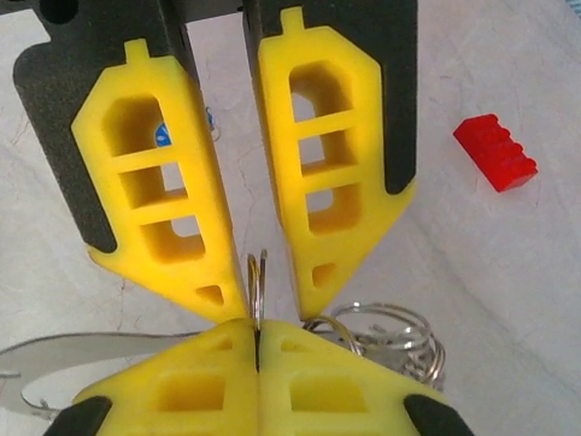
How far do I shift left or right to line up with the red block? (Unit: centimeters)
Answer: 19.6 centimeters to the right
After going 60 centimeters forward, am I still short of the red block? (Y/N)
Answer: N
